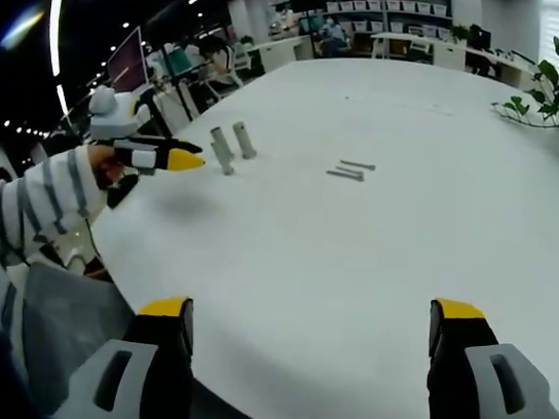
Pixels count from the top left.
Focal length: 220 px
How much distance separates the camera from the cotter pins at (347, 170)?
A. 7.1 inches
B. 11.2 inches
B

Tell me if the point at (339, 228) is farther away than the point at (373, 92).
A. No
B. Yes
A

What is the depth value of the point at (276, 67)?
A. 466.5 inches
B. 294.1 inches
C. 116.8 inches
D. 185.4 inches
C

